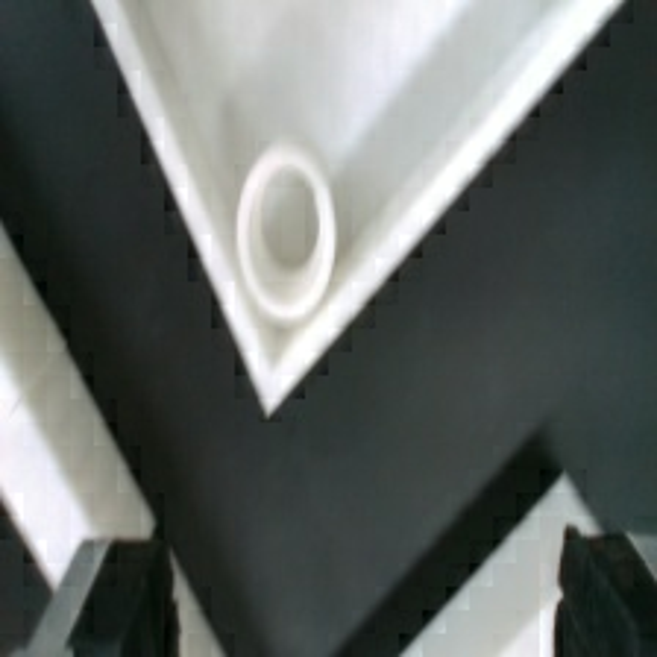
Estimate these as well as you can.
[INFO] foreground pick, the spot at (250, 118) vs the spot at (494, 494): the spot at (250, 118)
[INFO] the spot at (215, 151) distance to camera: 17.3cm
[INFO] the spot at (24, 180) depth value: 17.4cm
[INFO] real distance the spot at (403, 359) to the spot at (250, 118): 8.1cm
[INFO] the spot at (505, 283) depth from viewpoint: 18.9cm
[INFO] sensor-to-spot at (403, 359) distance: 19.3cm
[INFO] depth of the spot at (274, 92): 17.0cm
